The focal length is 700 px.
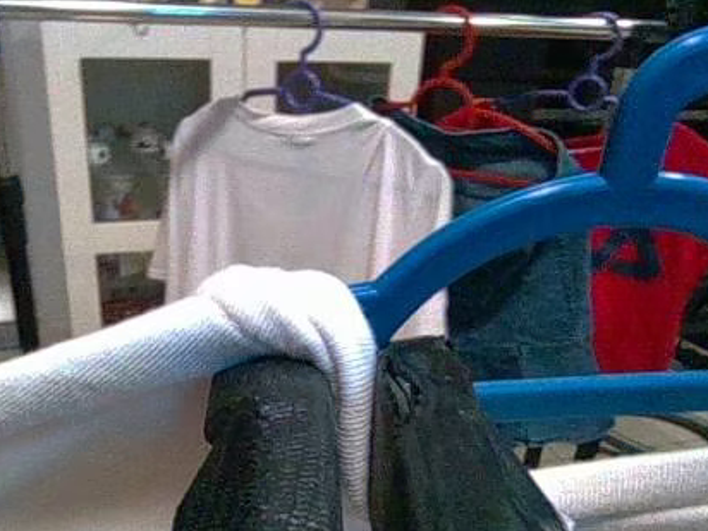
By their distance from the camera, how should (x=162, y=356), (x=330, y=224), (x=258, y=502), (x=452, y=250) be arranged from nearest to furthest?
1. (x=258, y=502)
2. (x=162, y=356)
3. (x=452, y=250)
4. (x=330, y=224)

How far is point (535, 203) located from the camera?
0.133 metres

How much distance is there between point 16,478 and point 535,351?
75.3 centimetres

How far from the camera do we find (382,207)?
727 mm

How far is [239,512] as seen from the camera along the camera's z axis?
0.199ft

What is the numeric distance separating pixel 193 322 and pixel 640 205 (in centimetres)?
8.7

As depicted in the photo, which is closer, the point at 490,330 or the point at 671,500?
the point at 671,500

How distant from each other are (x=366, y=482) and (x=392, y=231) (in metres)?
0.648

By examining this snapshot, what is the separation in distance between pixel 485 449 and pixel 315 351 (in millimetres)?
22

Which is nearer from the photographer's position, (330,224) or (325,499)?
(325,499)

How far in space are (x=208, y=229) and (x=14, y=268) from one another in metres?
0.226

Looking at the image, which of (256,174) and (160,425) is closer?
(160,425)

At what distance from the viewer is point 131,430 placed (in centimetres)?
9.3

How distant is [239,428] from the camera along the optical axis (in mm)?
71

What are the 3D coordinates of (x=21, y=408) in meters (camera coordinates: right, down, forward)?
(-0.044, 0.019, 0.088)

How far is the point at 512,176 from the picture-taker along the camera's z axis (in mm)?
797

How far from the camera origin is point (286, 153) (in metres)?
0.765

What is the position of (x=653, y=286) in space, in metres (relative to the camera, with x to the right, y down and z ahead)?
(0.363, 0.027, 0.883)

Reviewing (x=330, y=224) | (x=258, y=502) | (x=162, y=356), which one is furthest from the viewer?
(x=330, y=224)

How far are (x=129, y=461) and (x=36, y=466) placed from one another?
1.4 cm

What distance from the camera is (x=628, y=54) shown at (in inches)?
33.36

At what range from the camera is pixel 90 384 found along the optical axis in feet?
0.281

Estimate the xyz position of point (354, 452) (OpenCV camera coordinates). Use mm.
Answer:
(0, 23, 84)
